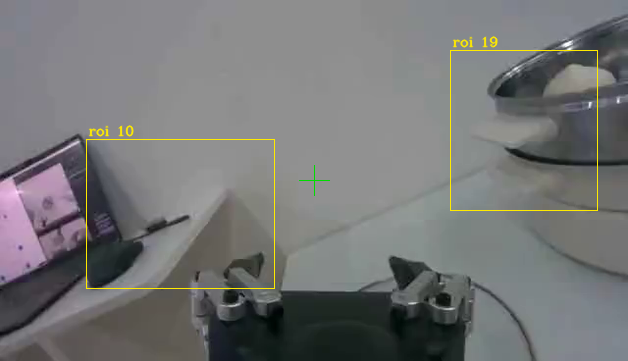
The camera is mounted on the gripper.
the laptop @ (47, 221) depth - 27.5 inches
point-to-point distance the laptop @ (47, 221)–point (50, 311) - 12.5 inches
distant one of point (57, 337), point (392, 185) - point (57, 337)
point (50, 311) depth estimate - 18.5 inches
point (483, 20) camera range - 23.7 inches
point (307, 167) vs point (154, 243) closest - point (154, 243)
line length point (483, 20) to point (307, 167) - 17.4 inches
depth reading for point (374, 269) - 22.3 inches
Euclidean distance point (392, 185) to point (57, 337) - 37.3 inches
